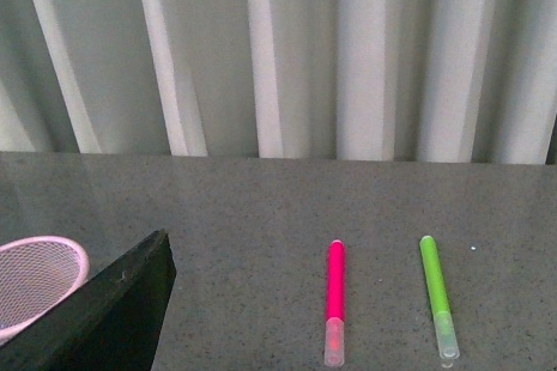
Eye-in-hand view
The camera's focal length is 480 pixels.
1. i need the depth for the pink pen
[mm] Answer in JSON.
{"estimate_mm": 440}
